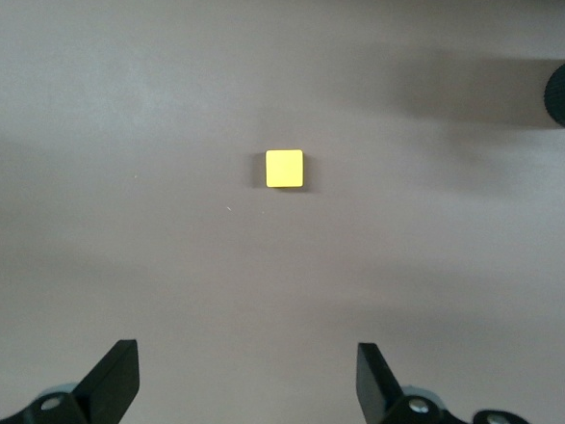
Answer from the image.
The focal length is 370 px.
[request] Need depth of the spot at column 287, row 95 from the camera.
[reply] Maybe 0.546 m.
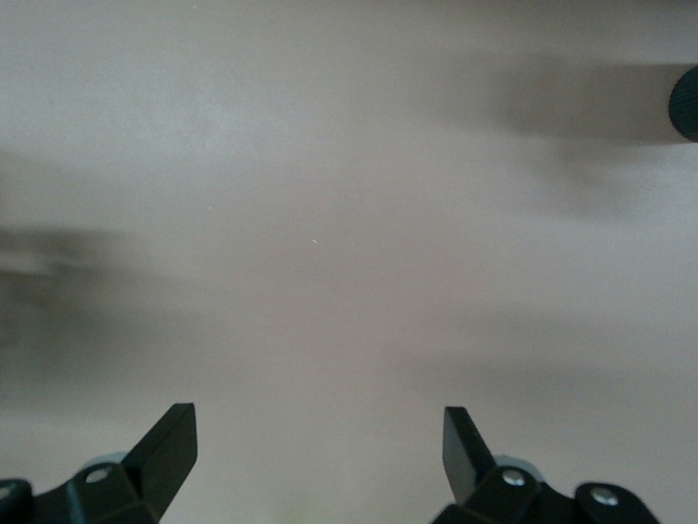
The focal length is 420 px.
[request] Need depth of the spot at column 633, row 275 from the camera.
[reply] Maybe 0.566 m.
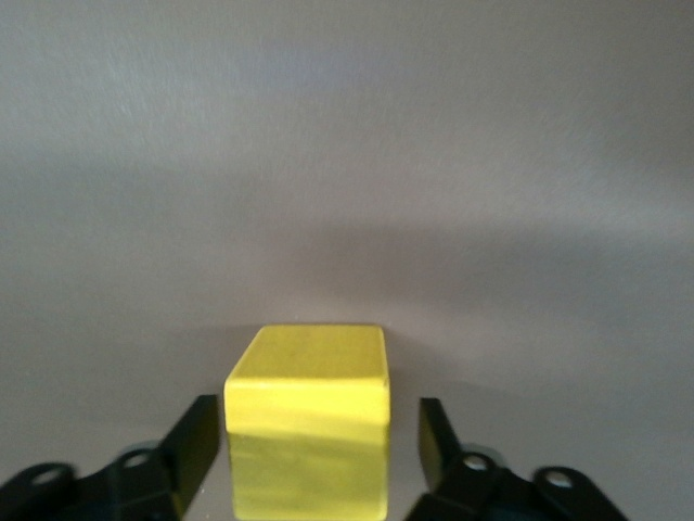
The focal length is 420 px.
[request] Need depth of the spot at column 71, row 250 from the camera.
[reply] Maybe 0.167 m.
